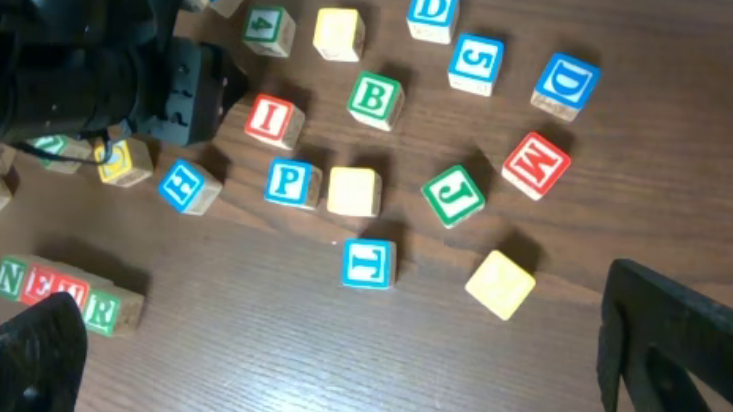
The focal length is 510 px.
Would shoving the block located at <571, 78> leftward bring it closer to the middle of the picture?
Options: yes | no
yes

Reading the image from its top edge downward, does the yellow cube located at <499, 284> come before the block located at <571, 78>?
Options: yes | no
no

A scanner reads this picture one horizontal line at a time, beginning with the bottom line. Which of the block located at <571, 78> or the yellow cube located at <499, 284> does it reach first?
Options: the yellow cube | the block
the yellow cube

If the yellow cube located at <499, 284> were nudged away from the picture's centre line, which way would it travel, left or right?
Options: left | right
right

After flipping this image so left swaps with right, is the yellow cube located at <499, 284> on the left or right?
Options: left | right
left

